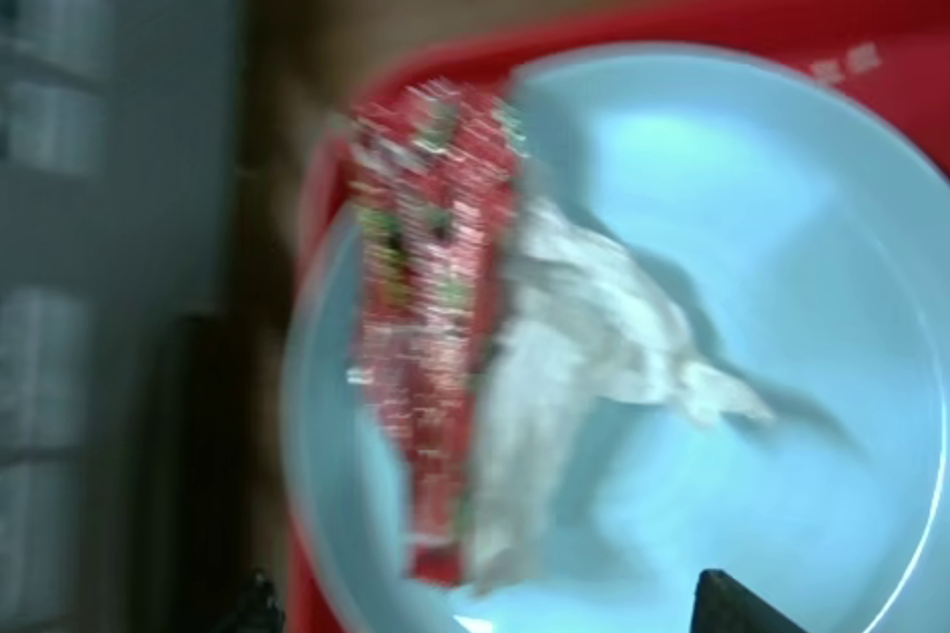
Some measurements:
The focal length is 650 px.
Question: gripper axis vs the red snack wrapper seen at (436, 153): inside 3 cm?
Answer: no

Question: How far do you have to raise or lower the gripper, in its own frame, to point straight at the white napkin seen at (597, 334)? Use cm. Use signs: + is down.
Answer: -0.6

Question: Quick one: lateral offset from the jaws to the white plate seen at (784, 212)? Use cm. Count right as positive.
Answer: +7.5

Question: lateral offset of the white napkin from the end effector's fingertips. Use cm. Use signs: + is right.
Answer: +2.9

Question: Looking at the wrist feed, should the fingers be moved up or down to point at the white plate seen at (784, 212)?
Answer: up

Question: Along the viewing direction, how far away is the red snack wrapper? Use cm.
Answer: 18.2

